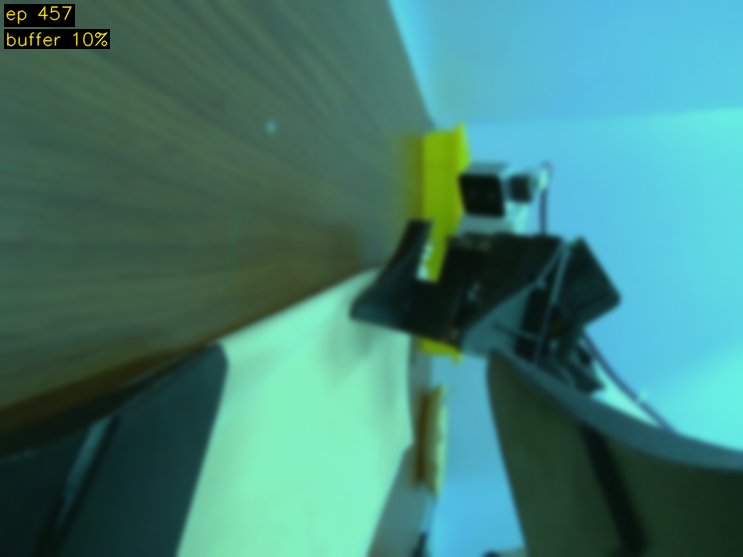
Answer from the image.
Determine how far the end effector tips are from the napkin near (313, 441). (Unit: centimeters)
Approximately 14.4 centimeters.
